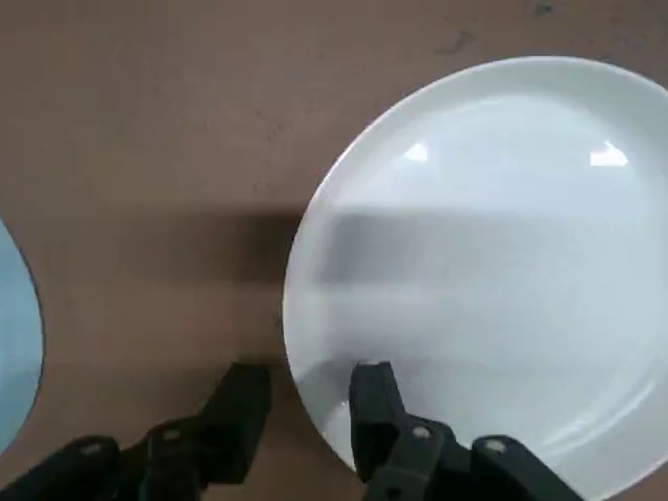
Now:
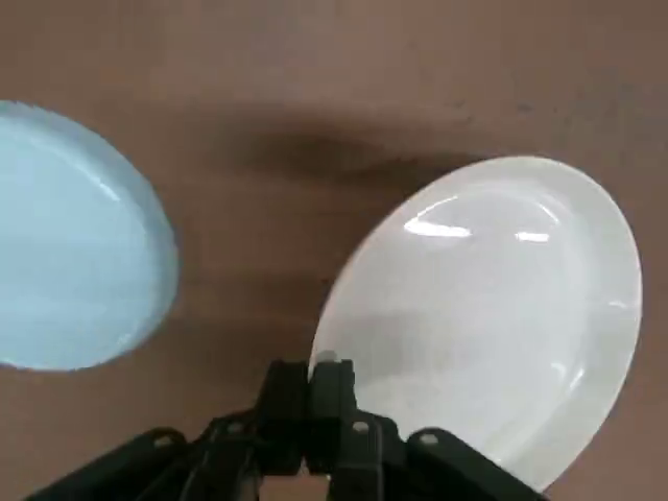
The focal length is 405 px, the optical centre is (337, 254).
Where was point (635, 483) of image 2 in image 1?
out of view
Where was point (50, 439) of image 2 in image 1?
out of view
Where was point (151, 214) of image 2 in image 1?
out of view
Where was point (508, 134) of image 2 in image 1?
[527, 52]
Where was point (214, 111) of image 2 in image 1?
[69, 63]
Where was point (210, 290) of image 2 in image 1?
[94, 359]
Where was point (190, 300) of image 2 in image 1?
[63, 378]
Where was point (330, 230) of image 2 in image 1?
[272, 236]
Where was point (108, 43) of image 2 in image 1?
out of view
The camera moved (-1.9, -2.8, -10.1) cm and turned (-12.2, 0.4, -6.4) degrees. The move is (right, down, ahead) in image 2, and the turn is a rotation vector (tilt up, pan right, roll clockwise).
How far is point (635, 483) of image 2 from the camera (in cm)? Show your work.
Match in image 1: out of view, so can't triangulate
Depth by eye: about 35.3 cm
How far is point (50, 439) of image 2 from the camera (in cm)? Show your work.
Match in image 1: out of view, so can't triangulate
Depth by eye: about 32.2 cm
